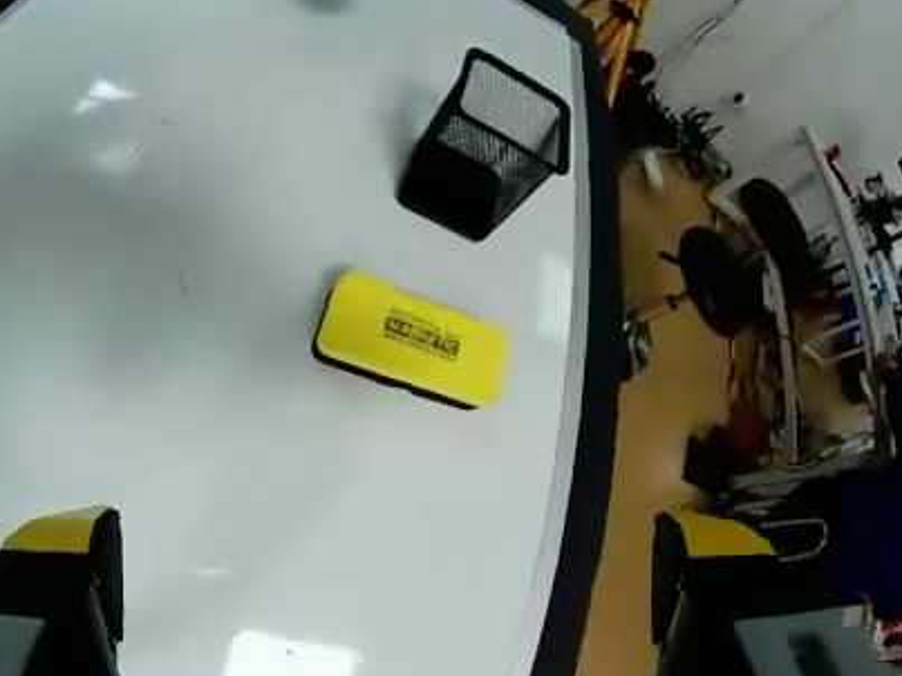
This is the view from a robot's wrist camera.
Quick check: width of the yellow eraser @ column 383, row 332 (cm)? 5.2 centimetres
